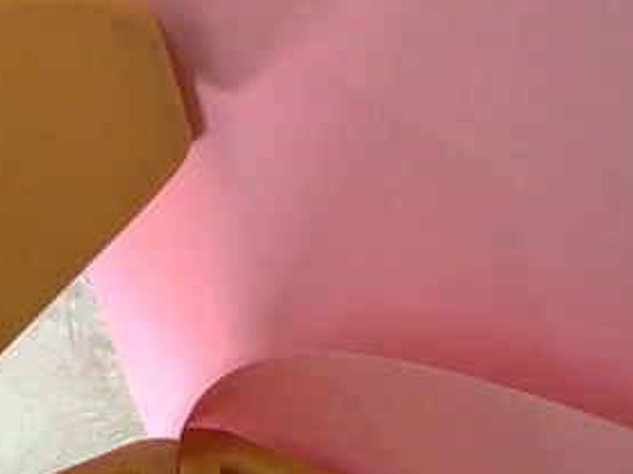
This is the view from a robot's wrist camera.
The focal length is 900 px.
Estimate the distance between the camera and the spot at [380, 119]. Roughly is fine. ~7 cm.
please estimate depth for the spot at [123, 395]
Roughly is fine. ~13 cm.
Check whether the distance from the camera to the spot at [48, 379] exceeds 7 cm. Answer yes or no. Yes.
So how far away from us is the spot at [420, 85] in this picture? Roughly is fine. ~6 cm.
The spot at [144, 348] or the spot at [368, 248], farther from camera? The spot at [144, 348].
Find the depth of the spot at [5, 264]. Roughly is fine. ~6 cm.
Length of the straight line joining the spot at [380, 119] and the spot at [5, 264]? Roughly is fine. ~3 cm.
